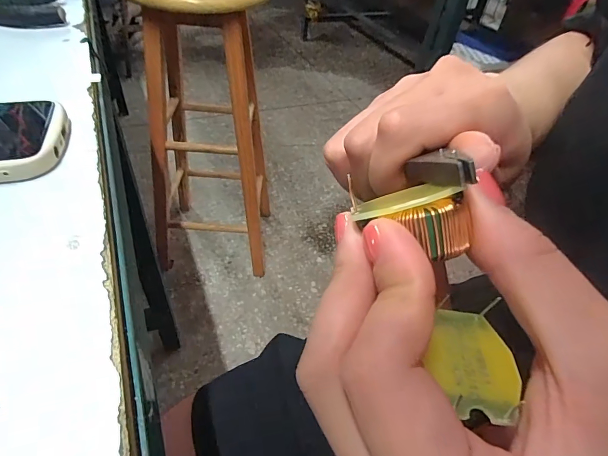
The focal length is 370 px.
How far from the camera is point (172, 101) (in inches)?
37.61

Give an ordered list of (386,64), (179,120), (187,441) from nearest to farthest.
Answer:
(187,441) < (179,120) < (386,64)

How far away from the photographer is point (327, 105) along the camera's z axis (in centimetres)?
195.2

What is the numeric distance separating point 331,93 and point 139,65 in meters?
1.092

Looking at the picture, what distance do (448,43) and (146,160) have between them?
1586mm

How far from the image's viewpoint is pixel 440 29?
6.350 ft

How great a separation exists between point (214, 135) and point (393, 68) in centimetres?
136.8

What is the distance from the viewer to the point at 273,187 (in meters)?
1.414

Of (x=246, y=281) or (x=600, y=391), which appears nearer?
(x=600, y=391)

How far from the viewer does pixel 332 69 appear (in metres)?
2.379

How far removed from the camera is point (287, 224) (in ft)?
4.305

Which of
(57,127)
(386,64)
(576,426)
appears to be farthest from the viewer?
(386,64)

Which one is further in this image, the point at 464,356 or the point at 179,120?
the point at 179,120

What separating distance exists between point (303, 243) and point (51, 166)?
102.5 cm

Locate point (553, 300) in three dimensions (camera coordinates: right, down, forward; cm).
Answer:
(6.0, 1.8, 9.2)

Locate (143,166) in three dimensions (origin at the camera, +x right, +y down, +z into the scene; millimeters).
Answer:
(-620, -232, 1413)

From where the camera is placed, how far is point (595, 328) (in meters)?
0.087

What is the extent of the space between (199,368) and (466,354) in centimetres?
87.3

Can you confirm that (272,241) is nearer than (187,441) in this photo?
No

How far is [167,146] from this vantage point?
849mm

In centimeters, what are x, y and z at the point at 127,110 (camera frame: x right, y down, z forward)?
(-79.0, -52.0, 165.1)

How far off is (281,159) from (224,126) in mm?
391

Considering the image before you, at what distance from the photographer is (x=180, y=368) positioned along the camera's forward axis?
0.848 m
